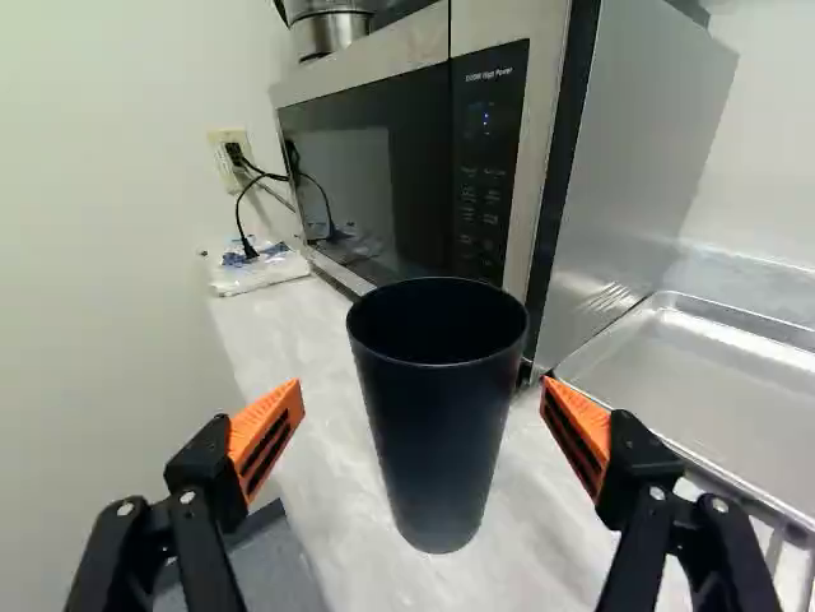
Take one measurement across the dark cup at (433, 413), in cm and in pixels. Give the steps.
Physical size ≈ 7.1 cm
Opposite edges: (372, 429), (512, 395)
Apparent size = √((512 − 372)² + (429 − 395)²) = 144 px
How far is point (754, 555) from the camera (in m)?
0.083
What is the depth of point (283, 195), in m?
0.708
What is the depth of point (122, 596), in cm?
8.0
